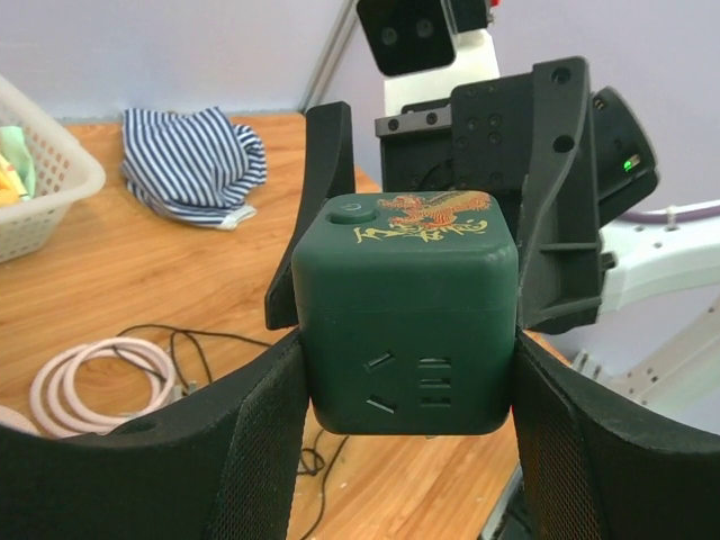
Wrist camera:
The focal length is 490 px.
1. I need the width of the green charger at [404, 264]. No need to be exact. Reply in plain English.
Around 5 cm, I'd say.
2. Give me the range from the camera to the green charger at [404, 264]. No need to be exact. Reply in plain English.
The depth is 11 cm.
